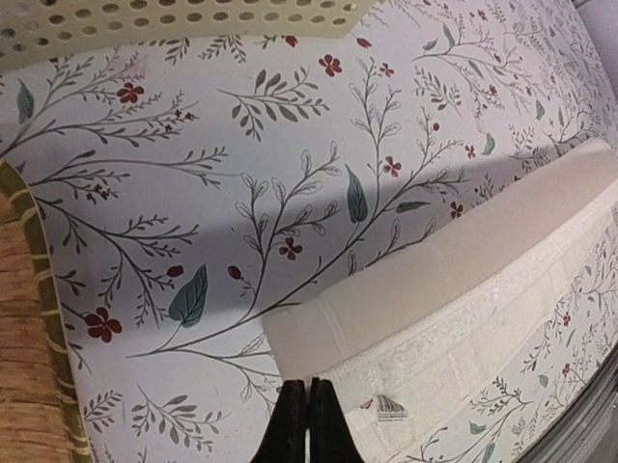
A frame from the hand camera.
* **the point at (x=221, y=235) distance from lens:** 0.17 m
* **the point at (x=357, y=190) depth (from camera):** 0.20 m
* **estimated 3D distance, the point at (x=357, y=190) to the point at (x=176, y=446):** 0.18 m
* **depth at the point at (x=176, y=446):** 0.14 m
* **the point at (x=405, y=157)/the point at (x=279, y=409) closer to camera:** the point at (x=279, y=409)
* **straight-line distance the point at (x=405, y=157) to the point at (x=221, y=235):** 0.13 m
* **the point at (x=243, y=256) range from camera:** 0.17 m
